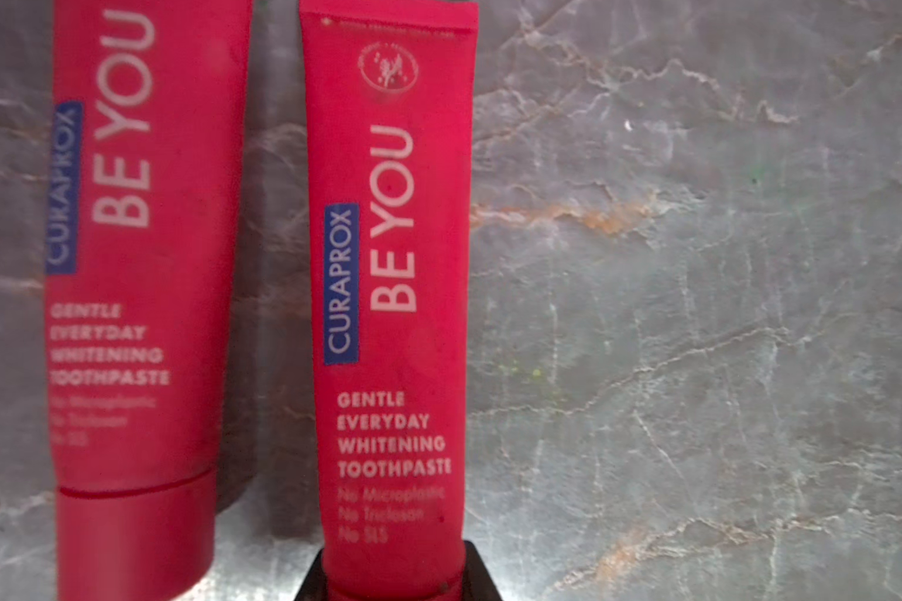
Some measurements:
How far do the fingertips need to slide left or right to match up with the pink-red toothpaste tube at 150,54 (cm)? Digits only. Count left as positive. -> 5.0
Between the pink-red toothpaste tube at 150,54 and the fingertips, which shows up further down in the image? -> the fingertips
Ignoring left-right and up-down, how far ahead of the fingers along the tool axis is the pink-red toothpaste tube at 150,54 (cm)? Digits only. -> 3.4
